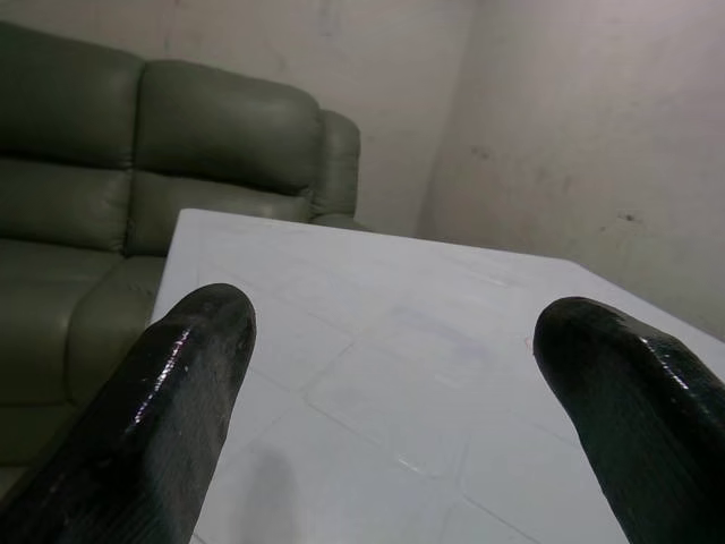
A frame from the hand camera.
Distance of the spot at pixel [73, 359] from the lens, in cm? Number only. 87.4
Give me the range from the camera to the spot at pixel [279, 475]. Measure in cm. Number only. 24.8
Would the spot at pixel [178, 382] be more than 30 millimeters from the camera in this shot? Yes
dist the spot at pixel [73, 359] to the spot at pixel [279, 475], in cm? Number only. 81.2
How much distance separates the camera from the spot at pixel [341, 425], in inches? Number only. 11.8
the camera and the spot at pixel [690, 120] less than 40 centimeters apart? No
